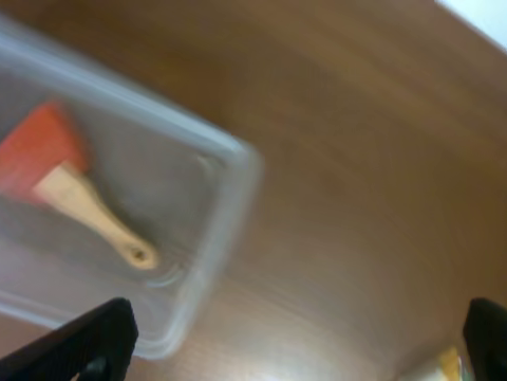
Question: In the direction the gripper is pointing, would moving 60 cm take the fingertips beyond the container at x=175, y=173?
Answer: yes

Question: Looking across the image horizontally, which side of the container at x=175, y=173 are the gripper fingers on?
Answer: right

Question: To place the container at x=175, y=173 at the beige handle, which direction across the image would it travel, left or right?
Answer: left

